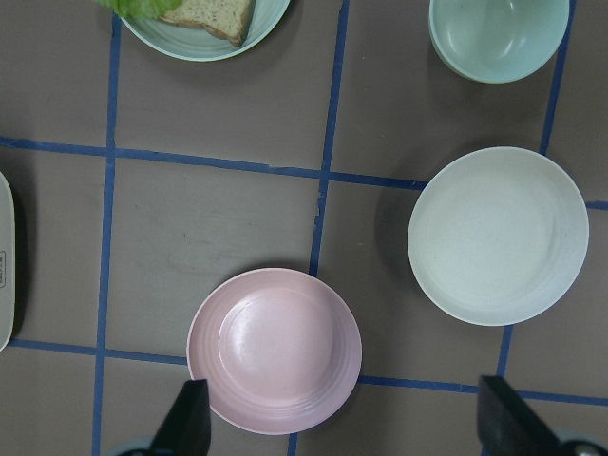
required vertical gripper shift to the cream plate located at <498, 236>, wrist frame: up: 0.01 m
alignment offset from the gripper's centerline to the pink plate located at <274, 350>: left: 0.05 m, down: 0.13 m
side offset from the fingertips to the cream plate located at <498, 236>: right: 0.21 m
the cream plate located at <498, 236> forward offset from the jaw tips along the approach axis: 0.35 m
